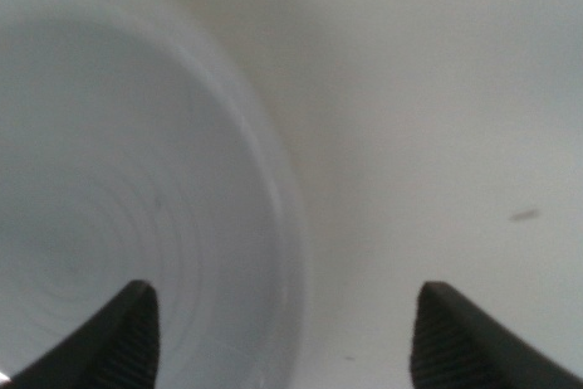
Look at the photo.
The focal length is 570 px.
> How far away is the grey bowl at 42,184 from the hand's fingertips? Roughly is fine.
The straight-line distance between the gripper tips and the grey bowl at 42,184 is 0.11 meters.
